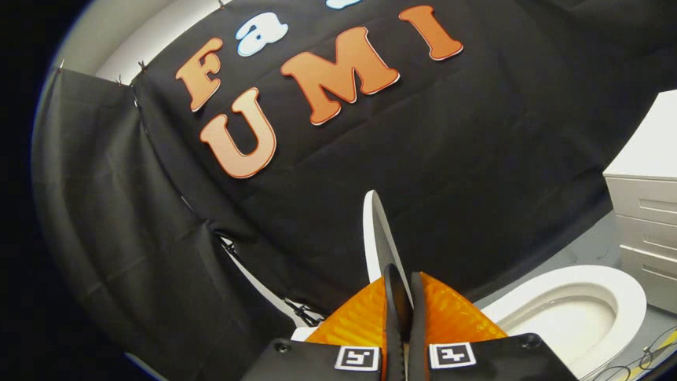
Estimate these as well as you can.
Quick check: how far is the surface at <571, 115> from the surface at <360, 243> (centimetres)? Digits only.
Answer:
115.4
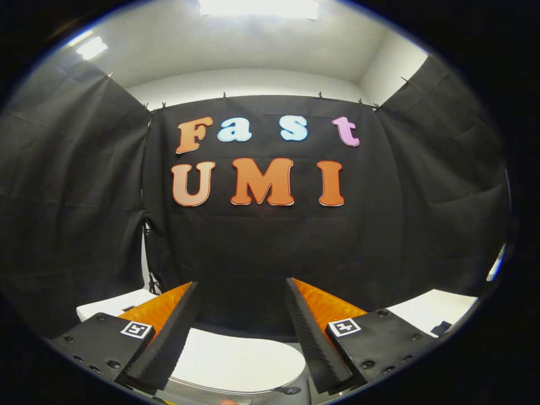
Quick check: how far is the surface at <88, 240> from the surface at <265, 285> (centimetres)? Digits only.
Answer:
113.3
